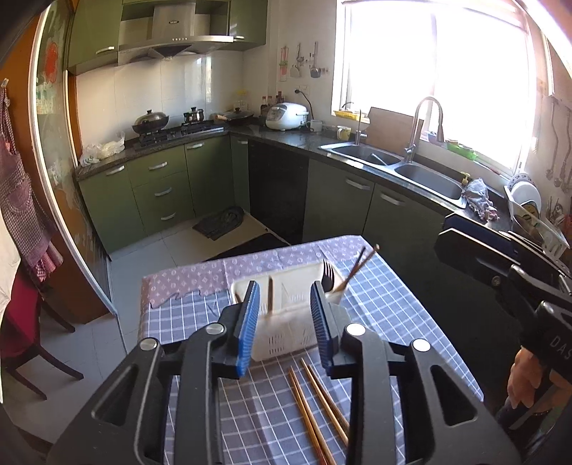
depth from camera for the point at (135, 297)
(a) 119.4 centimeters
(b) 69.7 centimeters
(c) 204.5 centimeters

(a) 119.4 centimeters

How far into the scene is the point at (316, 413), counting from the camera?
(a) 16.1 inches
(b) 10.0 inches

(b) 10.0 inches

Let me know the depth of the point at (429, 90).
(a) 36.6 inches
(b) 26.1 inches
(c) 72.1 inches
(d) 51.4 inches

(a) 36.6 inches

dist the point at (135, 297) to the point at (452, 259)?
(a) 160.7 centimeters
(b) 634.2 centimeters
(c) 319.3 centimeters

(a) 160.7 centimeters

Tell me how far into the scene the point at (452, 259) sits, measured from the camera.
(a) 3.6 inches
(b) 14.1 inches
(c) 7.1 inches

(a) 3.6 inches

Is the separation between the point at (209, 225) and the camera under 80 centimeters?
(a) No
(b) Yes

(a) No

